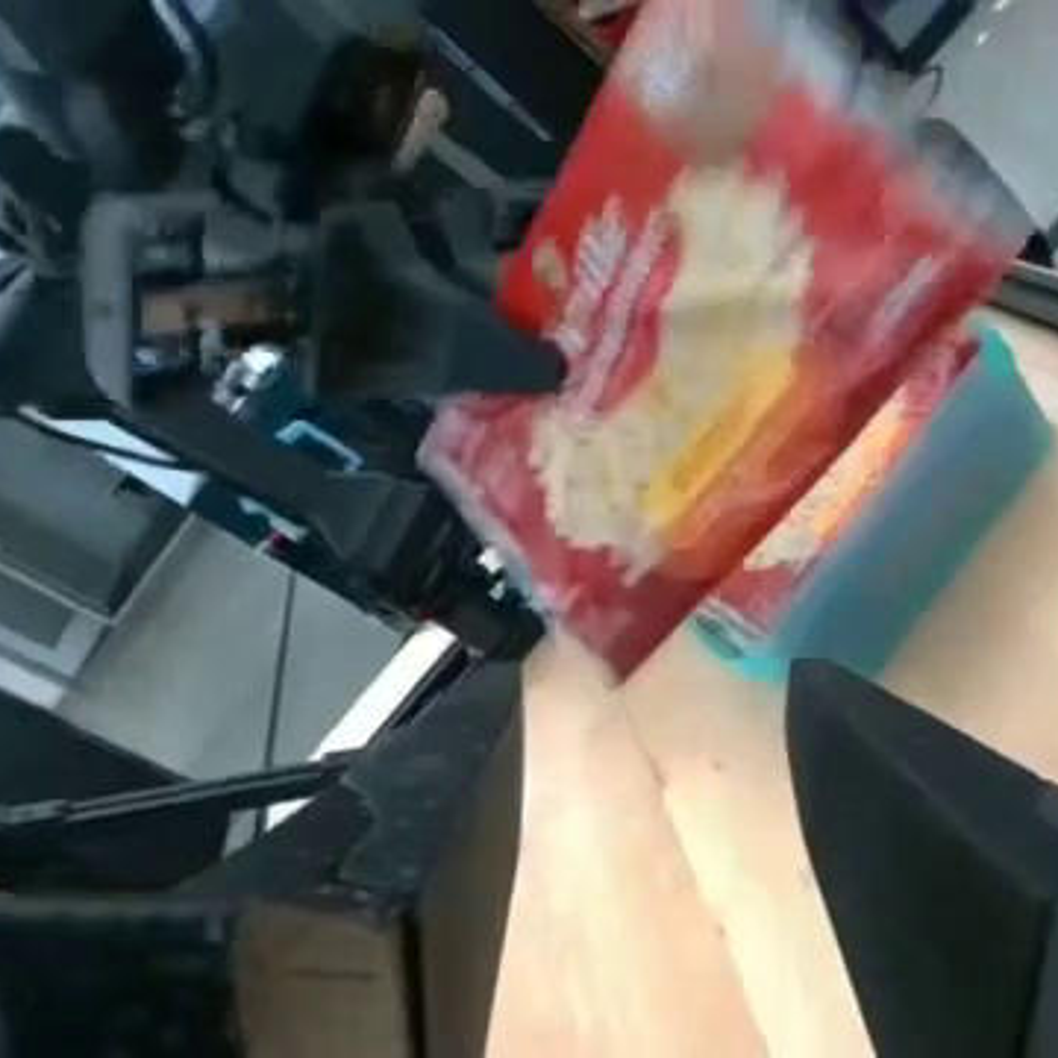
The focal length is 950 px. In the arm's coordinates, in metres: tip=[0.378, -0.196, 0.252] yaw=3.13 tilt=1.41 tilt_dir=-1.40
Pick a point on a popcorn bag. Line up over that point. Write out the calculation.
Popcorn bag: at (753, 263)
Spot straight below the gripper: right of the picture
Offset right in the picture: about 0.028 m, ignoring height (the point only appears left of the landing spot because of the viewpoint)
Offset up in the picture: about 0.124 m
Picture right, in the arm's axes = (cos(yaw), sin(yaw)) = (cos(3.13), sin(3.13)) = (-1.000, 0.012)
Picture up, in the arm's axes = (-sin(yaw), cos(yaw)) = (-0.012, -1.000)
Move = offset right * picture right + offset up * picture up = 0.028 * (-1.000, 0.012) + 0.124 * (-0.012, -1.000) = (-0.029, -0.124) m
Target = tip + move = (0.378, -0.196) + (-0.029, -0.124) = (0.349, -0.320) m
Distance to move = sqrt((-0.029)^2 + (-0.124)^2) = 0.127 m
Lined up already (within 0.02 m)? 0.127 >= 0.02, so no
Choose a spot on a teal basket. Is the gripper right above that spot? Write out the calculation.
Teal basket: at (880, 577)
Spot straight below the gripper: right of the picture
Offset right in the picture: about -0.042 m
Offset up in the picture: about 0.245 m
Picture right, in the arm's axes = (cos(yaw), sin(yaw)) = (cos(3.13), sin(3.13)) = (-1.000, 0.012)
Picture up, in the arm's axes = (-sin(yaw), cos(yaw)) = (-0.012, -1.000)
Move = offset right * picture right + offset up * picture up = -0.042 * (-1.000, 0.012) + 0.245 * (-0.012, -1.000) = (0.039, -0.246) m
Target = tip + move = (0.378, -0.196) + (0.039, -0.246) = (0.417, -0.442) m
Distance to move = sqrt(0.039^2 + (-0.246)^2) = 0.249 m
Lined up (within 0.02 m)? 0.249 >= 0.02, so no
